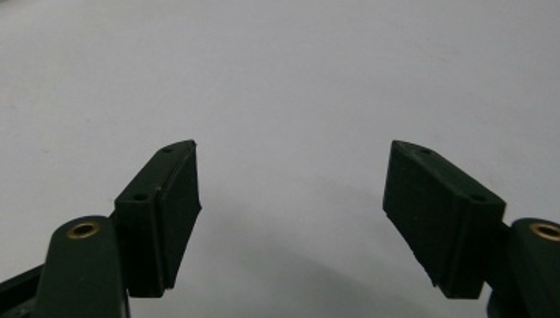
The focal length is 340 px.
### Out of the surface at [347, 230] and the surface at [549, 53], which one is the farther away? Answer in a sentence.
The surface at [549, 53] is deeper.

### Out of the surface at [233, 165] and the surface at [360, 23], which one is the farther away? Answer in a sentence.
The surface at [360, 23] is deeper.

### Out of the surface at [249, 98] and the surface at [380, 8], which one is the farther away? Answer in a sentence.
The surface at [380, 8] is deeper.

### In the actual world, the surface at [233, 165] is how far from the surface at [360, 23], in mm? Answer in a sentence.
That's roughly 172 mm.

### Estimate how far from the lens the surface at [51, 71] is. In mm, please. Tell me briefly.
Close to 223 mm.

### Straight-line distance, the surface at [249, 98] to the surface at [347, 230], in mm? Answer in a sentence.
The distance is about 103 mm.

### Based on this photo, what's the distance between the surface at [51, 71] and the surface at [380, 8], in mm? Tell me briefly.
Somewhere around 262 mm.

